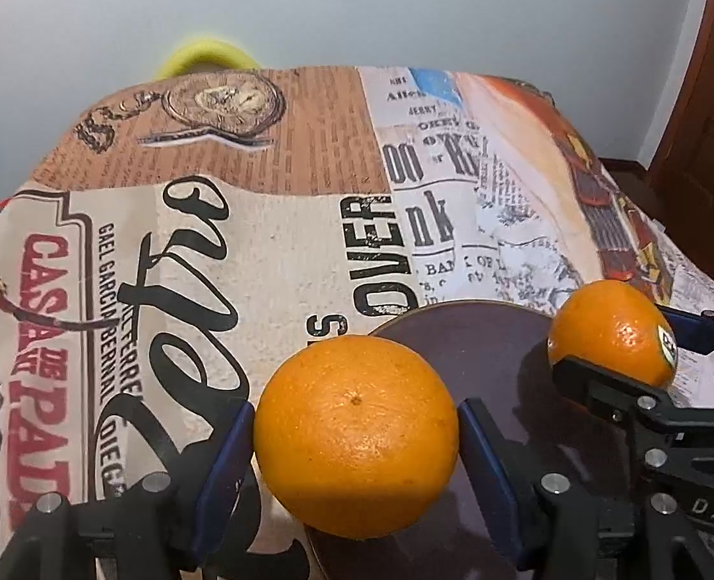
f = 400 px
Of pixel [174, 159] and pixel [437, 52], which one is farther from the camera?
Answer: Pixel [437, 52] lies farther out.
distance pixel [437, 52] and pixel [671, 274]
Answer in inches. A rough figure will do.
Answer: I get 44 in.
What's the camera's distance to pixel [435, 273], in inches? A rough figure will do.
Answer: 10 in.
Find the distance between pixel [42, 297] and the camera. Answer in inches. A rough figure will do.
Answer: Looks like 8 in.
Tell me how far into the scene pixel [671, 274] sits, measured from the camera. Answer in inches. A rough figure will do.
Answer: About 11 in from the camera.
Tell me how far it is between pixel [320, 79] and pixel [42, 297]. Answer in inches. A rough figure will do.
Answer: Around 15 in.
